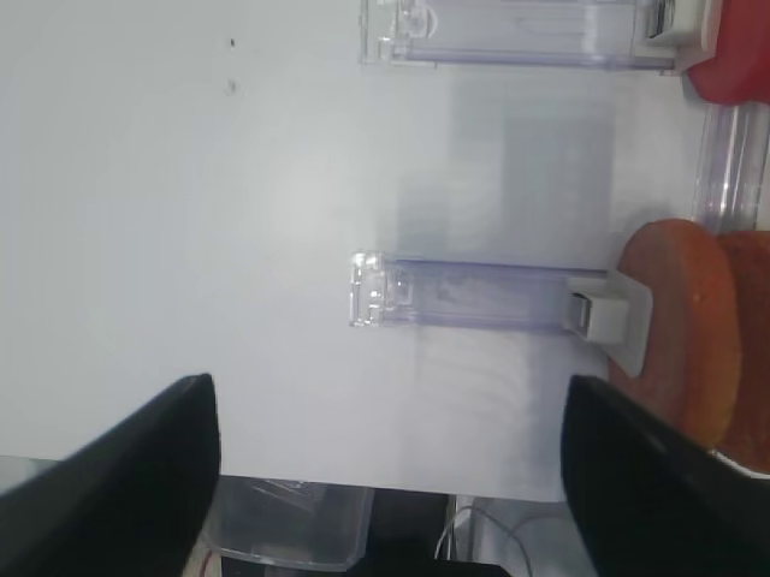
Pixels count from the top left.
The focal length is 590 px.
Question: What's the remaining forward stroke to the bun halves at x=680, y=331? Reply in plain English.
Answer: 8.3 cm.

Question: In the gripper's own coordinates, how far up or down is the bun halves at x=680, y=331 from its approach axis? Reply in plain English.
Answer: Shift 2.9 cm down.

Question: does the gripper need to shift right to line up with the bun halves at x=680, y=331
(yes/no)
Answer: Yes

